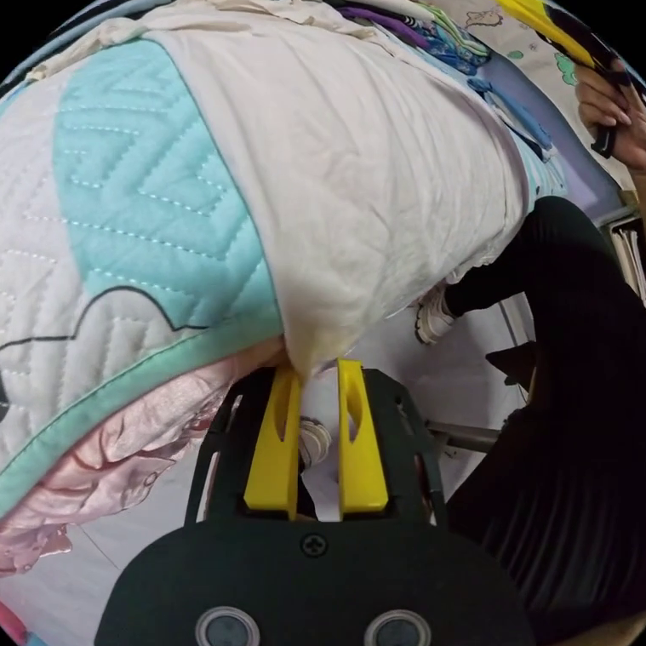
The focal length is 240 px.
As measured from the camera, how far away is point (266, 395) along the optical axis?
9.4 cm

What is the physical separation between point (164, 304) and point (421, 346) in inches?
32.02

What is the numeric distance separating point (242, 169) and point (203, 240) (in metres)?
0.027

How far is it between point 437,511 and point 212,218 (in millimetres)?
112

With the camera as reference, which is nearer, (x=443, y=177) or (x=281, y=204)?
(x=281, y=204)

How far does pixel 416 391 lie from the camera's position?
2.399 feet

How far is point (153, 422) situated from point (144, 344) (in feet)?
0.183

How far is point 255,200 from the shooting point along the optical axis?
2.89 inches

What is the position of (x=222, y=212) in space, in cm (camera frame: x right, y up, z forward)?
(-3.1, 3.6, 6.9)

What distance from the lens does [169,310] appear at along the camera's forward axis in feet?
0.217

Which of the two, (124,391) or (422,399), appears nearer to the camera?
(124,391)

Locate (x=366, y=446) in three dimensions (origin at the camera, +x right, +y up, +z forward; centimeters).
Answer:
(1.5, -4.1, 7.3)

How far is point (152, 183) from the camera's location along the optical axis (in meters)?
0.056

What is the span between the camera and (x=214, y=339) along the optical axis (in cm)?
8.2

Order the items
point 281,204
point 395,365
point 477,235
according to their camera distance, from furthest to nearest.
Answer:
point 395,365 > point 477,235 > point 281,204

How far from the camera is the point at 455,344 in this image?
848 mm

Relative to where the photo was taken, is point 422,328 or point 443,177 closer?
point 443,177

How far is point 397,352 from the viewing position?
2.414 feet

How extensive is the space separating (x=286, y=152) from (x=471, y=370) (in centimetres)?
102.7

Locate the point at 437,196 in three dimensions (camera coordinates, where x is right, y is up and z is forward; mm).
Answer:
(70, 81, 131)

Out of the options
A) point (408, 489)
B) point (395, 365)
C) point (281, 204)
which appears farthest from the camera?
point (395, 365)

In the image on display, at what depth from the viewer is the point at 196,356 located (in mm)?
81

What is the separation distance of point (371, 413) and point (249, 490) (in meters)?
0.052
